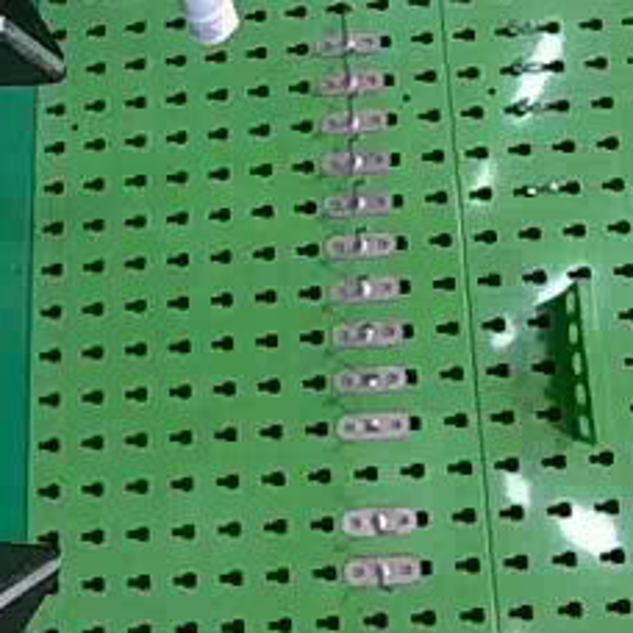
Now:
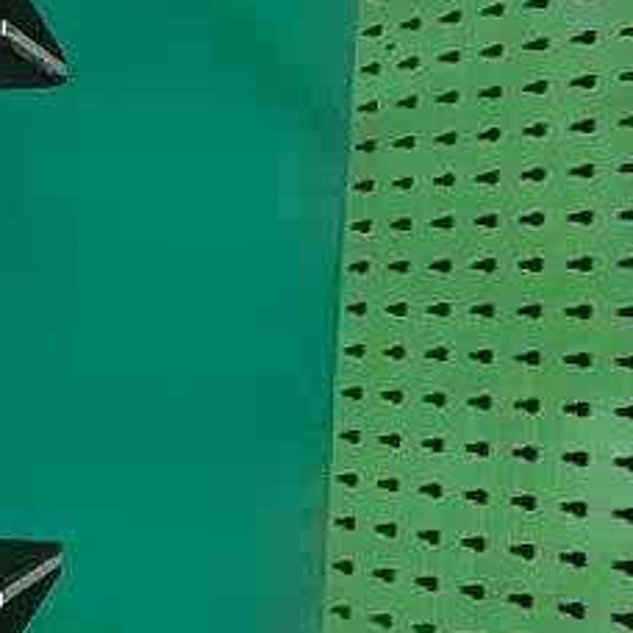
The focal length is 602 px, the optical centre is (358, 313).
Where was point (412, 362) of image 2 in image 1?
[112, 451]
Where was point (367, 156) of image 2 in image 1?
[55, 239]
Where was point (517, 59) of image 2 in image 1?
[201, 146]
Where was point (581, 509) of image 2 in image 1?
[284, 575]
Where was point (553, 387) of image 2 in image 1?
[251, 460]
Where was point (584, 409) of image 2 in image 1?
[281, 478]
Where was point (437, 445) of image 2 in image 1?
[145, 533]
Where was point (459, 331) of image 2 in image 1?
[158, 415]
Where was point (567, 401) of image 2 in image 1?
[264, 472]
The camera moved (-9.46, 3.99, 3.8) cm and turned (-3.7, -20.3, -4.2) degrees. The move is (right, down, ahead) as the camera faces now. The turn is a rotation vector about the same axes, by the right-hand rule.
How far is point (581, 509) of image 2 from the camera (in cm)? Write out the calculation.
Same point in image 1: (284, 575)
Lens distortion: small
With the camera's turn undone = (284, 575) rotated by (3.7, 20.3, 4.2) degrees = (482, 535)
Shift in x = 482 − 581 = -99 px
Pixels from centre = 482 − 358 = 124 px
Depth = (focal length × move right − pixels from centre × move ahead) ÷ shift = (602 × (-9.46) − 124 × 3.8) ÷ (-99) = (-5694.92 − 471.2) ÷ (-99) = -6166.12 ÷ (-99) = 62.3 cm
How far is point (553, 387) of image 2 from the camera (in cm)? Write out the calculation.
Same point in image 1: (251, 460)
Lens distortion: small
With the camera's turn undone = (251, 460) rotated by (3.7, 20.3, 4.2) degrees = (457, 419)
Shift in x = 457 − 553 = -96 px
Pixels from centre = 457 − 358 = 99 px
Depth = (focal length × move right − pixels from centre × move ahead) ÷ shift = (602 × (-9.46) − 99 × 3.8) ÷ (-96) = (-5694.92 − 376.2) ÷ (-96) = -6071.12 ÷ (-96) = 63.2 cm
